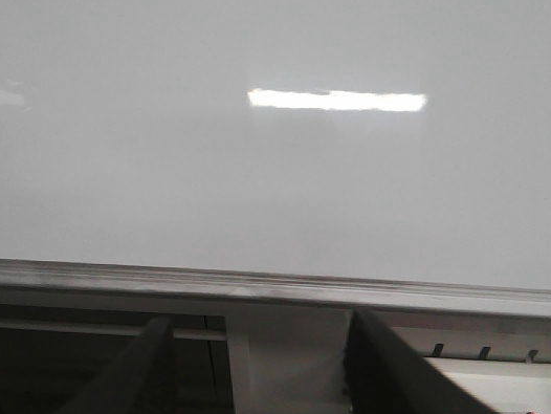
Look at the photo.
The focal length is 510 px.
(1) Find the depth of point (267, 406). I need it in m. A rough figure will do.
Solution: Approximately 0.54 meters
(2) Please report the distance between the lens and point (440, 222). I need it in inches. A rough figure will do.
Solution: Approximately 13 inches
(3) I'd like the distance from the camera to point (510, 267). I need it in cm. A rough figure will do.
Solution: Approximately 35 centimeters
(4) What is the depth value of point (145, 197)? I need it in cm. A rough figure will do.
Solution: Approximately 35 centimeters
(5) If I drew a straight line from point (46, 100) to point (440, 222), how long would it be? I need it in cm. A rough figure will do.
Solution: Approximately 27 centimeters
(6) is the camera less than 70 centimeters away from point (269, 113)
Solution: Yes
